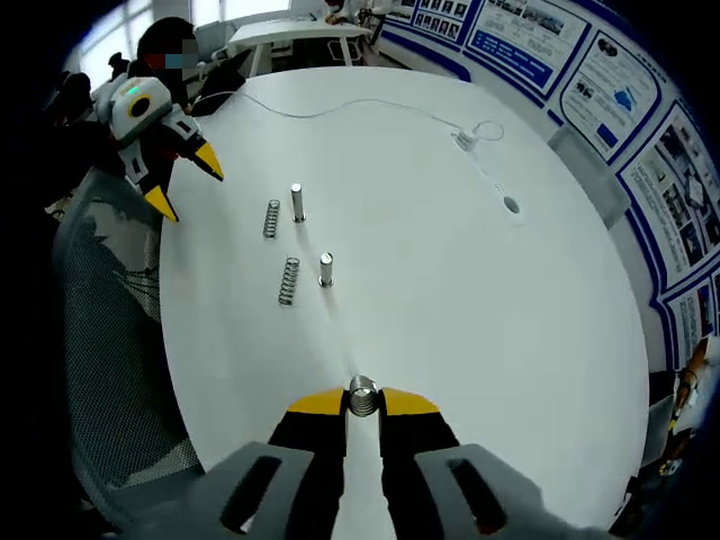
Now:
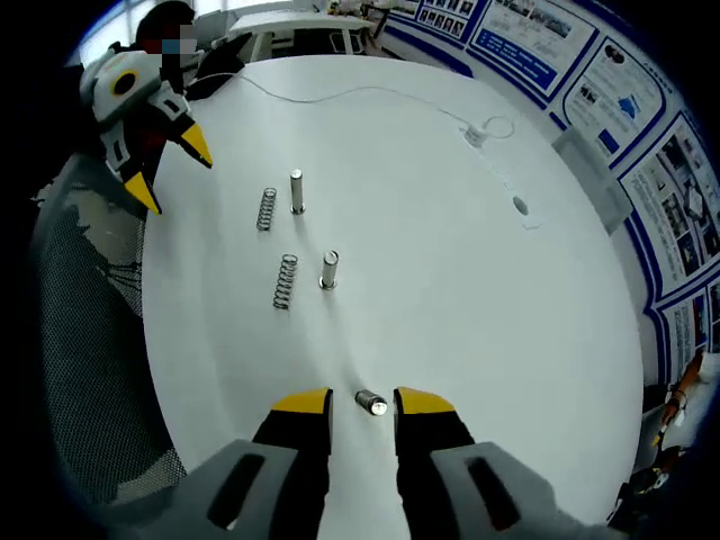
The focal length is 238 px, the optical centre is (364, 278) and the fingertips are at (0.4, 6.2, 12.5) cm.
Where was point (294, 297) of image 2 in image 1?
[297, 294]
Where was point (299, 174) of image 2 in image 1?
[299, 188]
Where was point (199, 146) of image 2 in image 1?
[211, 162]
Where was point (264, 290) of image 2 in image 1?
[271, 289]
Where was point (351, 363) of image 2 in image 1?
[350, 357]
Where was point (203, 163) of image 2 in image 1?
[215, 177]
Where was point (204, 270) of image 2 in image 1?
[217, 273]
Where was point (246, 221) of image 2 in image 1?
[254, 229]
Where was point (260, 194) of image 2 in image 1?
[265, 205]
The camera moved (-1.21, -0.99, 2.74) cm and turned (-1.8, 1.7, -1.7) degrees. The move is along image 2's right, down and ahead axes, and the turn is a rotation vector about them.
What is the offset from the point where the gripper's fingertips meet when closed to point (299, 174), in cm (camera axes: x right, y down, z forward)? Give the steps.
In image 1: (299, 188)
Lens distortion: small
Corrected for the turn = (299, 188) rotated by (1.8, -1.7, 1.7) degrees = (293, 176)
Disparity in x = 293 − 299 = -6 px, too small to triangulate
Depth ≈ 20.7 cm
Right of the camera ≈ -6.2 cm
Down from the camera ≈ -9.9 cm
From the fingertips = (right, down, depth) − fingertips = (-6.2, -9.9, 20.7) − (0.4, 6.2, 12.5) = (-6.6, -16.1, 8.2) cm
Between the fingers? no
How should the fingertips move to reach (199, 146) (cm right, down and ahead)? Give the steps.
In image 1: (211, 162)
Lens distortion: too large to triangulate
Depth ≈ 15.1 cm
Right of the camera ≈ -14.8 cm
Down from the camera ≈ -11.8 cm
From the fingertips = (right, down, depth) − fingertips = (-14.8, -11.8, 15.1) − (0.4, 6.2, 12.5) = (-15.2, -18.0, 2.6) cm
Between the fingers? no
